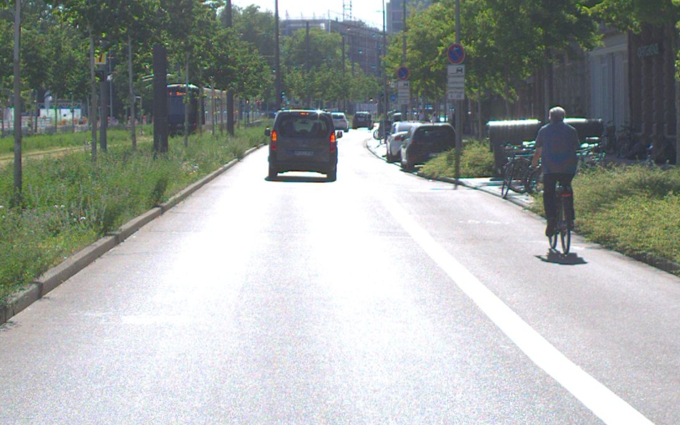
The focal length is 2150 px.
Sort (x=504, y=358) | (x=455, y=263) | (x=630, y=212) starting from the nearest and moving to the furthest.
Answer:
(x=504, y=358), (x=455, y=263), (x=630, y=212)

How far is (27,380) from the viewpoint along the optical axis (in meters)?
12.5

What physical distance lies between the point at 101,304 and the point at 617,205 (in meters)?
14.9

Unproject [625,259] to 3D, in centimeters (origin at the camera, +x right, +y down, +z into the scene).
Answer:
(338, 55, 2546)

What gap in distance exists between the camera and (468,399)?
12055mm

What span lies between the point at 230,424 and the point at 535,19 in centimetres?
4673

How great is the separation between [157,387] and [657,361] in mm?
3700

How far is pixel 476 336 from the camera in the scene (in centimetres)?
1582

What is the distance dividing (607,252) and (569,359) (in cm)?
1227

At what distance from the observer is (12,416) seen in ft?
36.0

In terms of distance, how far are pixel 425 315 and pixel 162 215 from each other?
558 inches

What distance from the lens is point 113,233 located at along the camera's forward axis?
25019 mm

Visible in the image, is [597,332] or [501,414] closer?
[501,414]

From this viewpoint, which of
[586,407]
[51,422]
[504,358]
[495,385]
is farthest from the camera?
[504,358]

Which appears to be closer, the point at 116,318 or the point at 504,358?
the point at 504,358

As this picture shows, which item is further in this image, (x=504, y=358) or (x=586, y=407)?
(x=504, y=358)

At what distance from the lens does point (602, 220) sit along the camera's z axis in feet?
98.8

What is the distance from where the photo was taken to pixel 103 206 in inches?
1037

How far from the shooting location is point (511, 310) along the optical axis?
18.0 m

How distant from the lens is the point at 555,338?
15.7m

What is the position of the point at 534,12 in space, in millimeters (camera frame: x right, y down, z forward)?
(5160, -5261, 56894)

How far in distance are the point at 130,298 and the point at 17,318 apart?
275cm

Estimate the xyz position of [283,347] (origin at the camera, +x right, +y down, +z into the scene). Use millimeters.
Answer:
(-381, 914, 14624)
